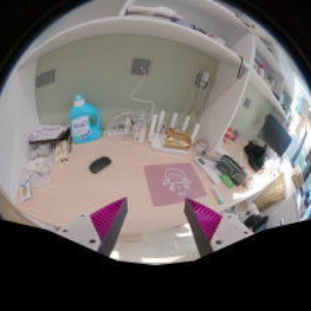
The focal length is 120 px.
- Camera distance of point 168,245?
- Estimated at 90.7 cm.
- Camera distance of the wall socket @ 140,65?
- Estimated at 49.2 cm.
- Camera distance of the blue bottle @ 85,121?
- Estimated at 52.4 cm.
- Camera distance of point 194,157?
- Estimated at 69.6 cm.
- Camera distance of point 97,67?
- Estimated at 44.0 cm.
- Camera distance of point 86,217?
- Estimated at 9.0 cm.
